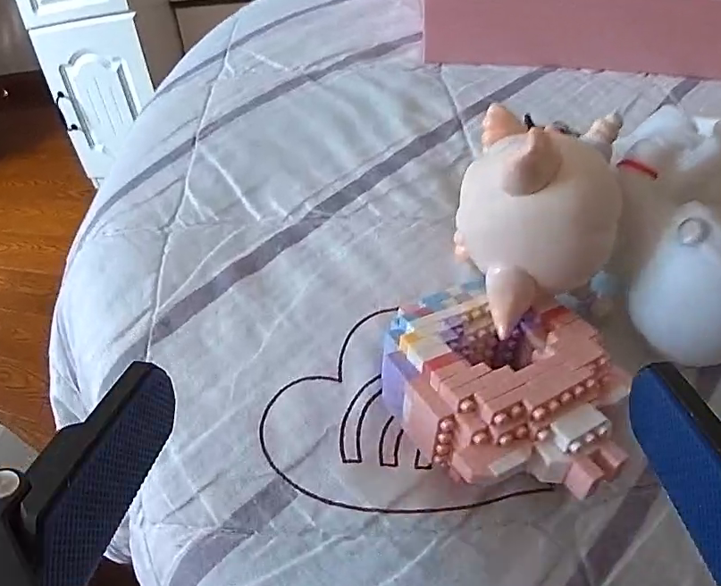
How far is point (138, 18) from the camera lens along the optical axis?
3.102 ft

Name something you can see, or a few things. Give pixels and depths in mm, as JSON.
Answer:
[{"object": "striped cloth", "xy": [268, 192], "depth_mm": 189}, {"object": "pink open box", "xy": [643, 27], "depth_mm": 216}, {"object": "pink brick-built model", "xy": [500, 393], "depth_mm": 111}]

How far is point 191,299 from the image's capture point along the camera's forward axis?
162mm

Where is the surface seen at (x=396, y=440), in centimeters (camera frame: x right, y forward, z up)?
(0.8, 13.1, -3.6)

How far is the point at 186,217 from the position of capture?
0.605 ft

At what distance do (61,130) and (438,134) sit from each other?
5.546 ft

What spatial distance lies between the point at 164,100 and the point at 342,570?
217mm

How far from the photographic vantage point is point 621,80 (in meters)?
0.230

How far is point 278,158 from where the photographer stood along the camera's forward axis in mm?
200

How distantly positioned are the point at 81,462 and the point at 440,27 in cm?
23.0

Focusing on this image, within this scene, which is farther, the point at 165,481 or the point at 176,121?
the point at 176,121

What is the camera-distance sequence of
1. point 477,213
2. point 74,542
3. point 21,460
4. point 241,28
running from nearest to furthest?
point 74,542 < point 477,213 < point 241,28 < point 21,460

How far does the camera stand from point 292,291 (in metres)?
0.162

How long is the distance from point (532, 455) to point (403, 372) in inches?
1.33

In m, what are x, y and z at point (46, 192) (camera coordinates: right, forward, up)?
(-0.878, 1.337, 0.246)

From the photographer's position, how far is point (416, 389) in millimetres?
116

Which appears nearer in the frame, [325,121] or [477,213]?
[477,213]

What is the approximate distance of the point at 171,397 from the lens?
11.1 cm
